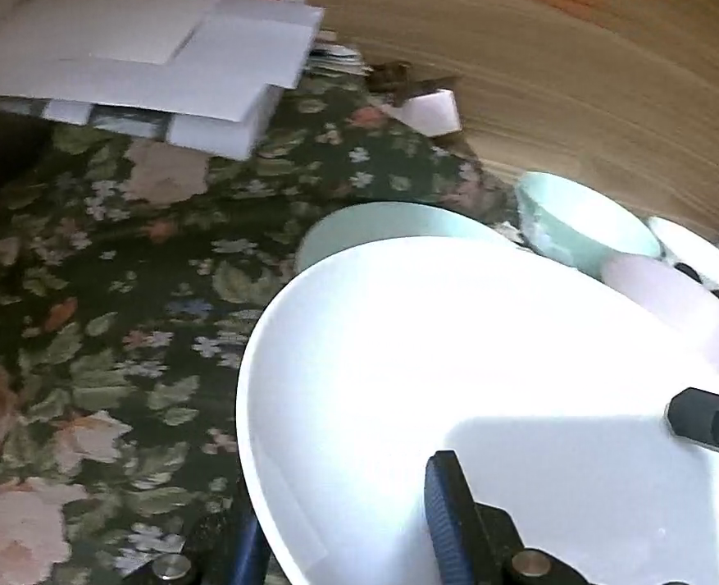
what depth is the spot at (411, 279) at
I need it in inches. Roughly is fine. 7
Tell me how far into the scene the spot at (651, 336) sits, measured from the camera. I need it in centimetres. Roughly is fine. 19
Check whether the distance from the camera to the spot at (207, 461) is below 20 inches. Yes.
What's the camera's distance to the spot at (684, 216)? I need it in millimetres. 506
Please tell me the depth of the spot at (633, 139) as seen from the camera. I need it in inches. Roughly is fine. 18
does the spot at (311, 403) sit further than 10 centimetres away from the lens Yes.
